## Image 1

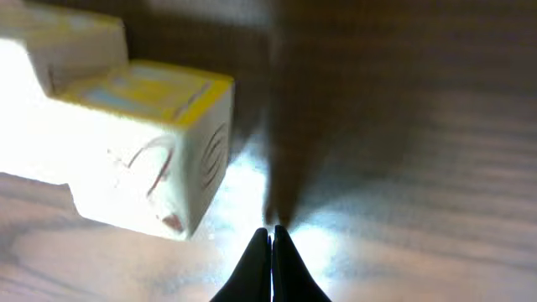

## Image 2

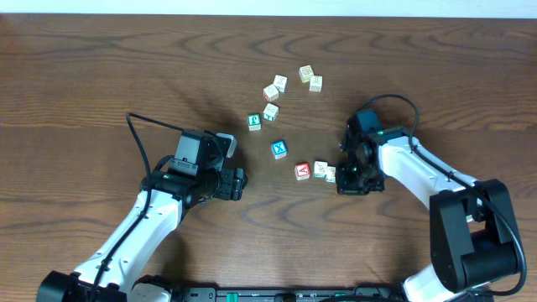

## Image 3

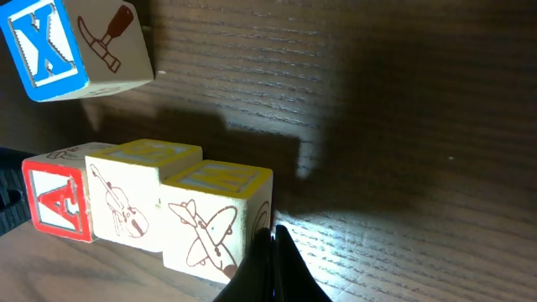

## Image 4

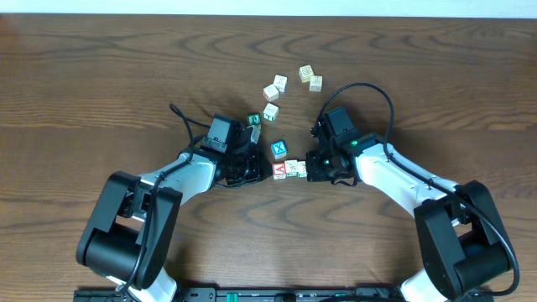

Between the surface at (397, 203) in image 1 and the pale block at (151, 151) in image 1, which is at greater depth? surface at (397, 203) in image 1
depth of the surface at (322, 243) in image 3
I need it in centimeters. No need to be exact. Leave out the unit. 10
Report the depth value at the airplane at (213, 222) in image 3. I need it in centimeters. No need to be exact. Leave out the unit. 8
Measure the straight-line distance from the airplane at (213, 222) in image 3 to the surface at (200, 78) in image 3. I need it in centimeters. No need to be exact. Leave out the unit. 5
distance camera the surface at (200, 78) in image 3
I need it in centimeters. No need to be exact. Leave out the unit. 10
